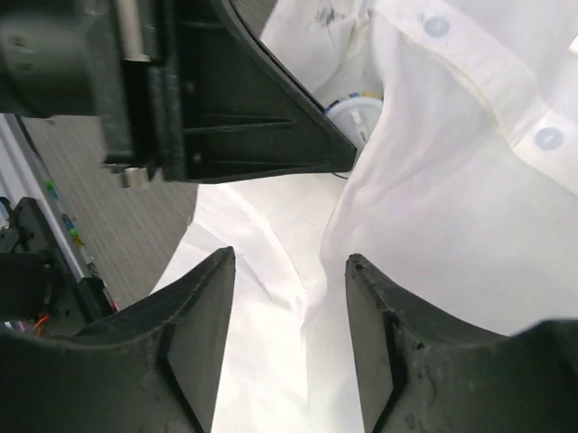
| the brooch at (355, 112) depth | 0.18 meters. |
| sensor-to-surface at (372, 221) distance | 0.22 meters. |
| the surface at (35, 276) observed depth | 0.35 meters. |
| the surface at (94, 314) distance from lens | 0.35 meters. |
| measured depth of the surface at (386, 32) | 0.20 meters. |
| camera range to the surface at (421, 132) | 0.20 meters. |
